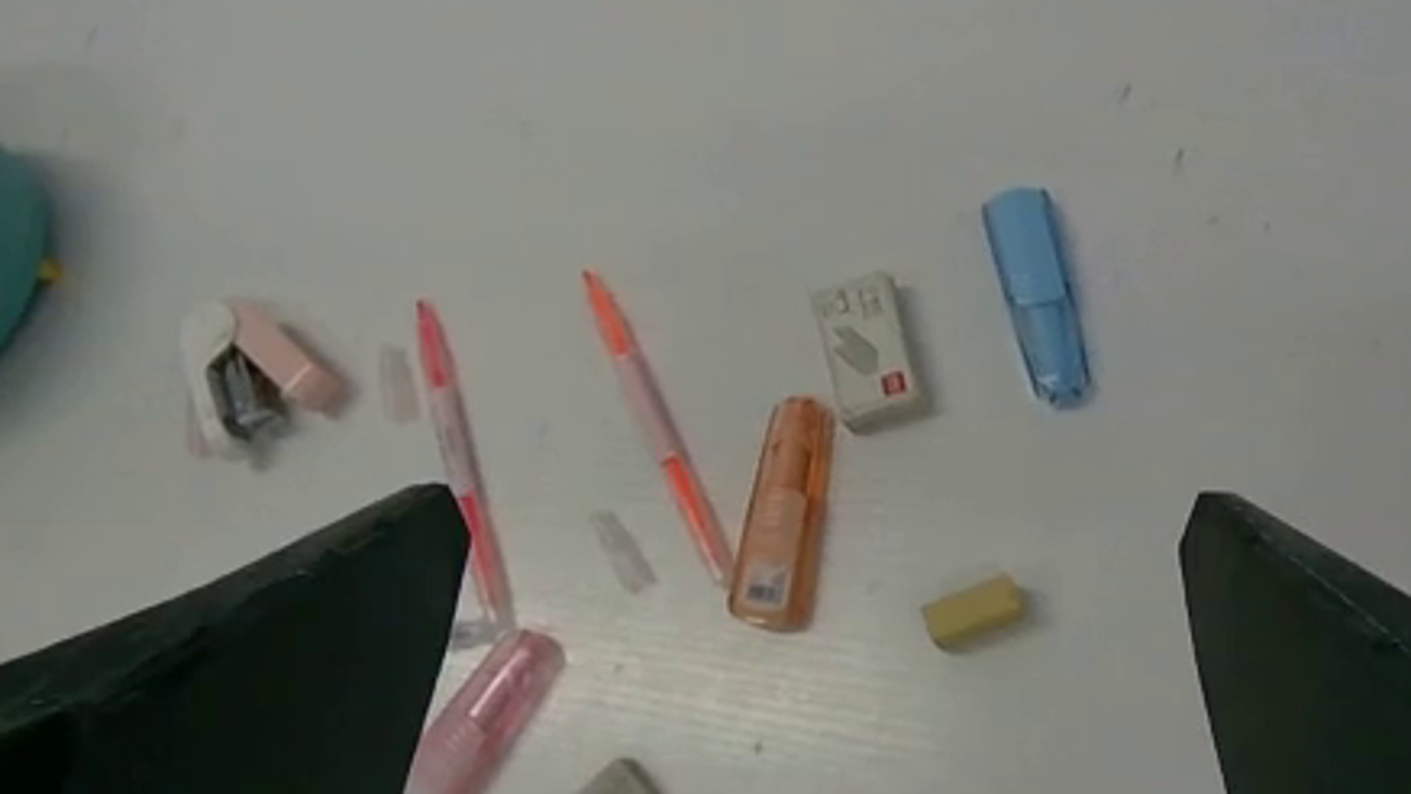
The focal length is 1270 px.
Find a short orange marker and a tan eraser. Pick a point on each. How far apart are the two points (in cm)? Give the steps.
Short orange marker: at (786, 511), depth ≈ 45.3 cm
Tan eraser: at (976, 611), depth ≈ 42.0 cm
Offset across the image ≈ 7.1 cm
Depth offset = 45.3 - 42.0 = 3.3 cm
Straight-line distance = sqrt(offset across the image^2 + depth offset^2) = sqrt(7.1^2 + 3.3^2) = 7.8 cm
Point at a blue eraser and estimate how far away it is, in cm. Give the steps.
Location: (1034, 337)
Edges: (1013, 187), (1062, 408)
Span in the image = sqrt((1062 - 1013)^2 + (408 - 187)^2) = 226 px
Real span ≈ 8.6 cm
Distance from the camera = focal length * real span / span in the image = 1270 * 8.6 / 226 = 48.3 cm
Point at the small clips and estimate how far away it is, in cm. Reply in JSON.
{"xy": [256, 369], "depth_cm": 51.6}
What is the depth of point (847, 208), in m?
0.504
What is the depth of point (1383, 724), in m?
0.091
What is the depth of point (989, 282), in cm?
48.0
